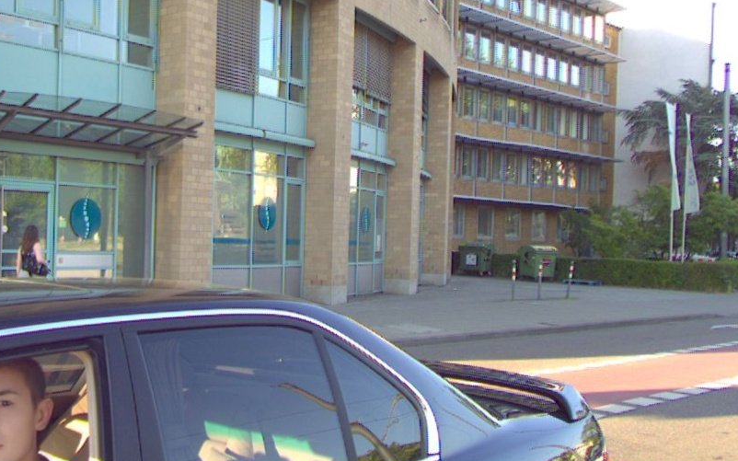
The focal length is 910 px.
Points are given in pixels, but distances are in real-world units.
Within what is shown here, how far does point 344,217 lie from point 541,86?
118ft

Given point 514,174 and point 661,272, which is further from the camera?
point 514,174

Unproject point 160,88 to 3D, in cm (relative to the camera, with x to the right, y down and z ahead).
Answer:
(-383, -255, 1659)

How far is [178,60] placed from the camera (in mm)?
16335

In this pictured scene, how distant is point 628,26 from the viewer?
67.3m

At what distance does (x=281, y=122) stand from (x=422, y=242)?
12.3 meters

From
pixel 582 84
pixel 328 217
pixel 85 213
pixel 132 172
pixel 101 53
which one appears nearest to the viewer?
pixel 85 213

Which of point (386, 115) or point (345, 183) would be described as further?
point (386, 115)

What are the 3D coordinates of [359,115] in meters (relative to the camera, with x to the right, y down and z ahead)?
(-0.31, -2.88, 24.29)

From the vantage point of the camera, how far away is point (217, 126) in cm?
1819

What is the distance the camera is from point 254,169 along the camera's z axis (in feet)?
73.5

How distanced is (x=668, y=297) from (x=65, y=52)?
22.3 m

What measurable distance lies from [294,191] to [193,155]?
5.12 m

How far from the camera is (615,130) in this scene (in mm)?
66708

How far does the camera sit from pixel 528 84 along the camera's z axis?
54.3 meters

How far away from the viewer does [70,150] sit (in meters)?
14.7

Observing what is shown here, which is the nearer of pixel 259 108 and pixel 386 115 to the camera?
pixel 259 108

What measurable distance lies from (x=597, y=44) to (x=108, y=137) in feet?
159

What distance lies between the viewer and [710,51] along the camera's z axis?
6604cm

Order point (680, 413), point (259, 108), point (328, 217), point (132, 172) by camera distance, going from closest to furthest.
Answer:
point (680, 413), point (132, 172), point (259, 108), point (328, 217)

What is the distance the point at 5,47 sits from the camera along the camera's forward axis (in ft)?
45.4

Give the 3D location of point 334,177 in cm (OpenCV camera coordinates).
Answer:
(-82, -116, 2117)

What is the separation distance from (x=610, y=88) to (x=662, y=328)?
46.9 m
